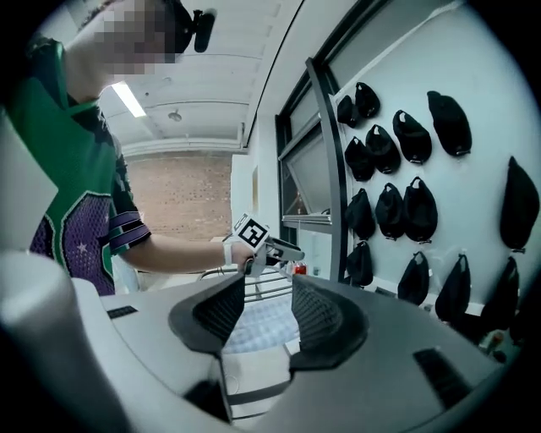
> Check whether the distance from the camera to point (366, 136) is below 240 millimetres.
no
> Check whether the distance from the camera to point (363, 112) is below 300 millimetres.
no
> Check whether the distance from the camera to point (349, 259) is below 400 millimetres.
no
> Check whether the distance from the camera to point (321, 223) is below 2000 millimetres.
yes
